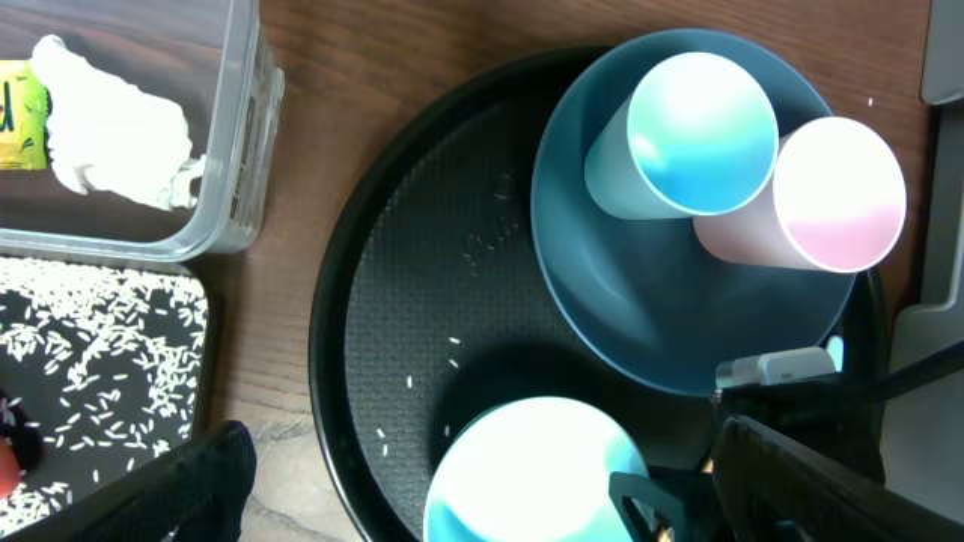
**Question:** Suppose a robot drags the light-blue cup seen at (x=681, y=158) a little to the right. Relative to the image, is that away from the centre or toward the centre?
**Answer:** away from the centre

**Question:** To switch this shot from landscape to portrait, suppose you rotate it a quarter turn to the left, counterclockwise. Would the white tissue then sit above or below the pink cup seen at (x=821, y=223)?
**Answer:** below

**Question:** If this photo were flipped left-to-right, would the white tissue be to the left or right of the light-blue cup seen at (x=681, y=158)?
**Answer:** right

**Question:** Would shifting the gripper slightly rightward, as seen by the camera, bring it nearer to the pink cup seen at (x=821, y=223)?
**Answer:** yes

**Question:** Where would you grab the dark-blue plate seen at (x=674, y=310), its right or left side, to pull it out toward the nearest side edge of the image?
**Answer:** right

